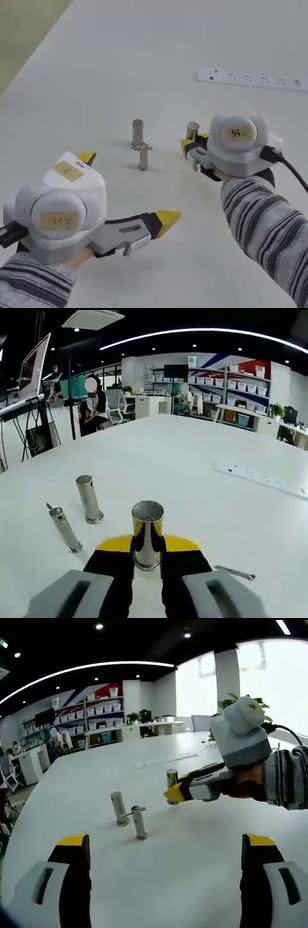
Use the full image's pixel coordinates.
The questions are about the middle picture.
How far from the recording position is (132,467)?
32.5 cm

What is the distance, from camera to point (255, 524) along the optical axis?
0.18 meters

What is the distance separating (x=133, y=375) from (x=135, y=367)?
14.26 inches

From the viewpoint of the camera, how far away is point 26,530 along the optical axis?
5.63 inches

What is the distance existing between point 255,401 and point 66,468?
514.1 centimetres

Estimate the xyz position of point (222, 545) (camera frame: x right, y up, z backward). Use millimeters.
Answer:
(88, -99, -157)

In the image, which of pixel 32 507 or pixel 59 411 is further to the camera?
pixel 59 411

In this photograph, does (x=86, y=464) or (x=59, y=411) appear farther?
(x=59, y=411)

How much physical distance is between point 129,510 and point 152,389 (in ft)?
19.05

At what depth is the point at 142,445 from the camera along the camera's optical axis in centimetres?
44.2

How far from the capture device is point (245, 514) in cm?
20.2

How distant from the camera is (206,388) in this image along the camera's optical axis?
448.1 cm

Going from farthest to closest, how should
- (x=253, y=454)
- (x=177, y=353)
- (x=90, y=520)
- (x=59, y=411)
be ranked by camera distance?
(x=177, y=353), (x=59, y=411), (x=253, y=454), (x=90, y=520)

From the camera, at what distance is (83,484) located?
15.5 centimetres

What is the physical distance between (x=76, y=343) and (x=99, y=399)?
3.241 feet

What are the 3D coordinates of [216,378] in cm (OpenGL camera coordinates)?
(210.1, 278.4, -417.8)

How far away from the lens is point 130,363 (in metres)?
4.99
